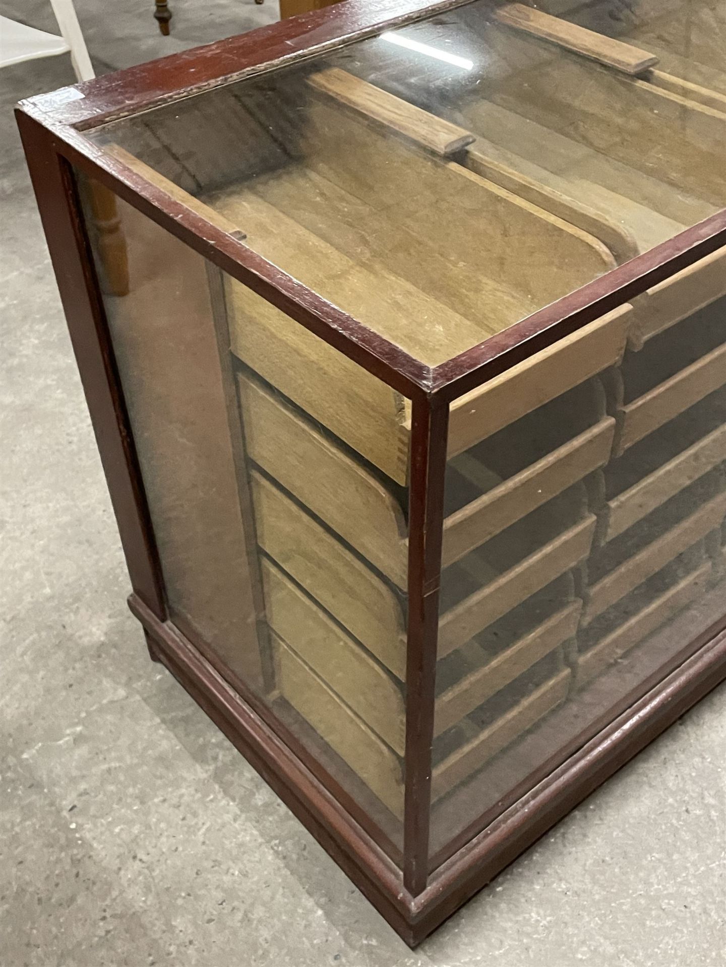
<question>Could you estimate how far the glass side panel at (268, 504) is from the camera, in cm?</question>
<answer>That's 178.1 centimeters.</answer>
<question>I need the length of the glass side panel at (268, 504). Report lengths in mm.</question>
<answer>About 820 millimeters.</answer>
